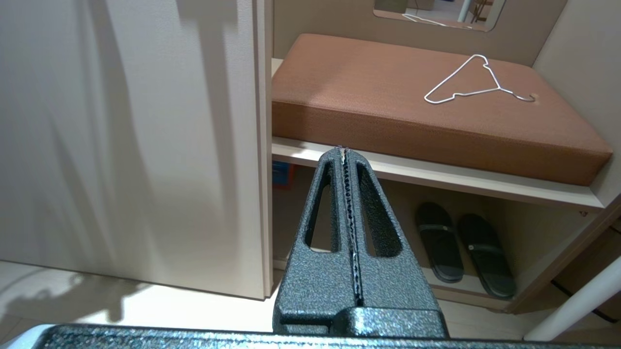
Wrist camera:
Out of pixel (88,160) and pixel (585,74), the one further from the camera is pixel (585,74).
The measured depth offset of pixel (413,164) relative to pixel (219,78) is 185 mm.
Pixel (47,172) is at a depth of 604 mm.
